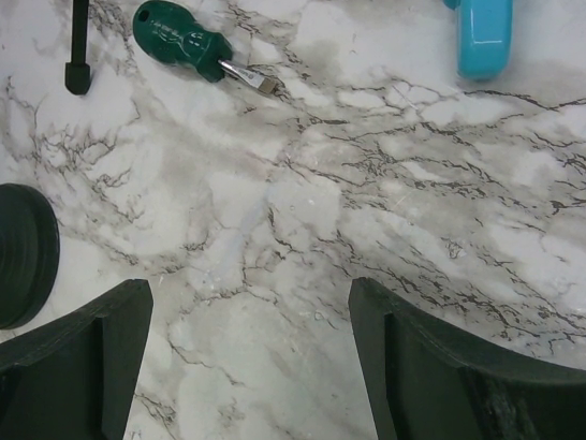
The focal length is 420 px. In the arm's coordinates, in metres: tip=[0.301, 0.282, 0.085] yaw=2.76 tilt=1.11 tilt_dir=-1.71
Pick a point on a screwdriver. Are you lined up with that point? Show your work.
Screwdriver: pixel (167, 32)
Where the gripper would land if lowered straight down: (316, 295)
Error right in the image ~ -0.070 m
Error up in the image ~ 0.147 m
Image right, in the arm's axes = (cos(yaw), sin(yaw)) = (cos(2.76), sin(2.76)) = (-0.928, 0.372)
Image up, in the arm's axes = (-sin(yaw), cos(yaw)) = (-0.372, -0.928)
Move = error right * image right + error up * image up = -0.070 * (-0.928, 0.372) + 0.147 * (-0.372, -0.928) = (0.010, -0.162) m
Goal = tip + move = (0.301, 0.282) + (0.010, -0.162) = (0.311, 0.120) m
Length of the move = sqrt(0.010**2 + (-0.162)**2) = 0.162 m
Lined up (within 0.02 m)? 0.162 >= 0.02, so no
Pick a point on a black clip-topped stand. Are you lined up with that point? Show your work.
Black clip-topped stand: pixel (2, 255)
Where the gripper would land if lowered straight down: (316, 295)
Error right in the image ~ -0.227 m
Error up in the image ~ 0.033 m
Image right, in the arm's axes = (cos(yaw), sin(yaw)) = (cos(2.76), sin(2.76)) = (-0.928, 0.372)
Image up, in the arm's axes = (-sin(yaw), cos(yaw)) = (-0.372, -0.928)
Move = error right * image right + error up * image up = -0.227 * (-0.928, 0.372) + 0.033 * (-0.372, -0.928) = (0.198, -0.115) m
Goal = tip + move = (0.301, 0.282) + (0.198, -0.115) = (0.499, 0.167) m
Length of the move = sqrt(0.198**2 + (-0.115)**2) = 0.229 m
Lined up (within 0.02 m)? 0.229 >= 0.02, so no
